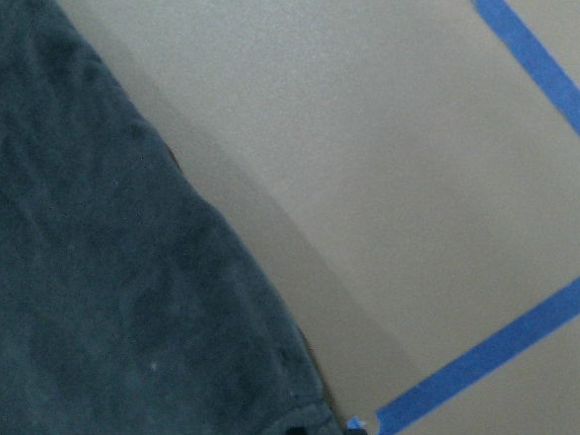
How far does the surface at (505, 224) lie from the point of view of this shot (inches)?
6 in

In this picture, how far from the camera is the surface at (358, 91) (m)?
0.17 m

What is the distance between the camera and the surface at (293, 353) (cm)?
16 cm

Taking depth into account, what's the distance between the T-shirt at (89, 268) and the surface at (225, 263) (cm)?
5 cm

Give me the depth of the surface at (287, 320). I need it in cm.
16 cm

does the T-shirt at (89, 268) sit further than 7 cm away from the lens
yes

